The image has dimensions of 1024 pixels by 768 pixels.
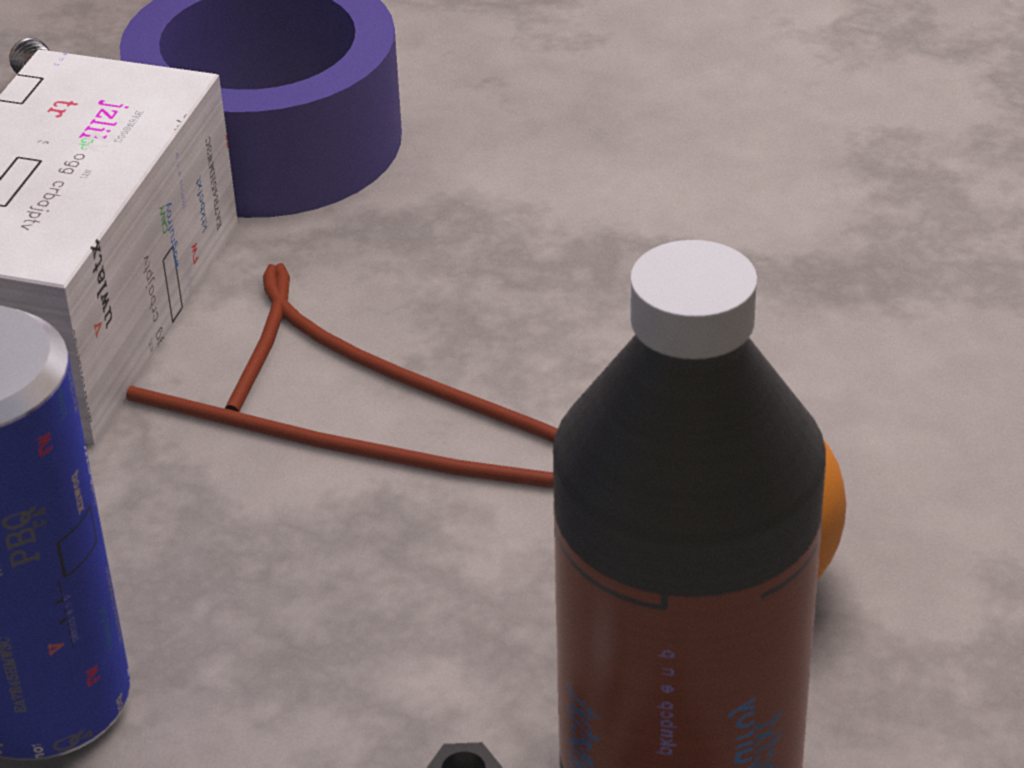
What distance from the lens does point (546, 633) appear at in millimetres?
716

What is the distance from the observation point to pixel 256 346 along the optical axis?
82.2 centimetres

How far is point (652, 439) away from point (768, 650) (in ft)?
0.236

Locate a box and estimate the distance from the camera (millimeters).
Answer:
[110,209], 778 millimeters

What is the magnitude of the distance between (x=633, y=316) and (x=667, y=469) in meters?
0.038

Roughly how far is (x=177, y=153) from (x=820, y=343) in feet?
0.775

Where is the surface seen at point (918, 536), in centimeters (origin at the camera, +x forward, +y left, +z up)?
(74.5, -13.0, -4.9)

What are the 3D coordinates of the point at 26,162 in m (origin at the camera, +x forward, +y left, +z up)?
(0.802, 0.167, 0.076)

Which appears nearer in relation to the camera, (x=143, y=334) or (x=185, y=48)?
(x=143, y=334)

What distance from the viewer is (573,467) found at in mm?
579

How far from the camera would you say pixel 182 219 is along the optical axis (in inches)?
32.75

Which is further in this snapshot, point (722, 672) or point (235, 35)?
point (235, 35)

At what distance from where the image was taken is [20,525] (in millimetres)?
621

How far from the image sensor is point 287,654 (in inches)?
28.06

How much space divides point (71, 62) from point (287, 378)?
0.481 ft

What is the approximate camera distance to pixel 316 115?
0.869 meters

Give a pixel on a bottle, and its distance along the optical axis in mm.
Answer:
[686,535], 564 mm

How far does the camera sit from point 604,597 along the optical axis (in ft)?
1.925

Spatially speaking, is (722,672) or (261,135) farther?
(261,135)
